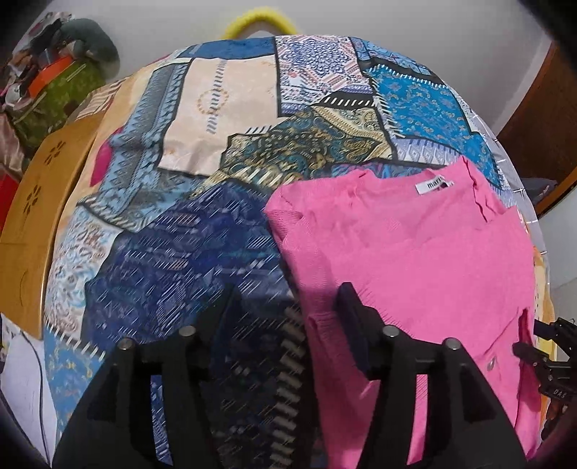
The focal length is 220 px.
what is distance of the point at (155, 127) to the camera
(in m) 0.259 meters
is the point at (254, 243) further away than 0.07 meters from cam Yes
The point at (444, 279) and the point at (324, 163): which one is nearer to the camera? The point at (444, 279)
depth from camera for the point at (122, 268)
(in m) 0.152 meters
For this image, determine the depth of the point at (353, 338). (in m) 0.086 meters
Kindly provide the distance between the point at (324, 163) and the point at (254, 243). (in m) 0.118 meters
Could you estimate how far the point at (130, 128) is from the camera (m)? 0.243 meters
